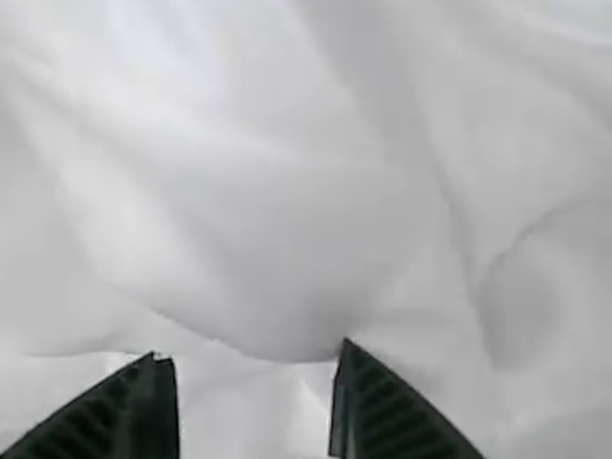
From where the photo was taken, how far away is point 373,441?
0.11 m

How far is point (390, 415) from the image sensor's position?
114mm

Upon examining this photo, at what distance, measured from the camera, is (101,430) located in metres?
0.11

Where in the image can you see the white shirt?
(259, 175)

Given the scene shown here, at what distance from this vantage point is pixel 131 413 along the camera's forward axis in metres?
0.11

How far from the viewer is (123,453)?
0.11 meters

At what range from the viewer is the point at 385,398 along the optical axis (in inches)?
4.64
